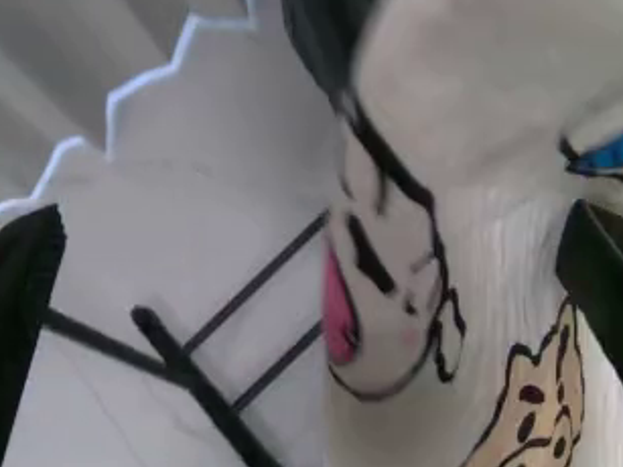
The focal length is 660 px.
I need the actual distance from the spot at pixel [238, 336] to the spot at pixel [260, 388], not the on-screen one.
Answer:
about 10.2 cm
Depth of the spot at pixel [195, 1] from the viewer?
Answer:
about 136.9 cm
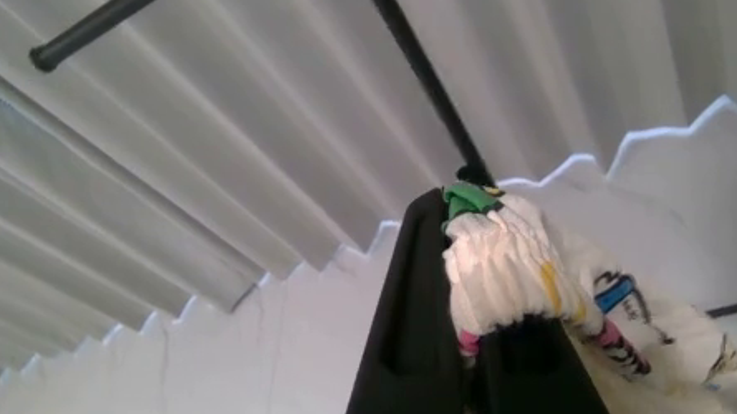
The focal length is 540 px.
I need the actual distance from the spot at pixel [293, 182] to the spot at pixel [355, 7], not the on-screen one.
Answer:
about 54.6 cm
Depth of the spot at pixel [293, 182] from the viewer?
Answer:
about 155.4 cm
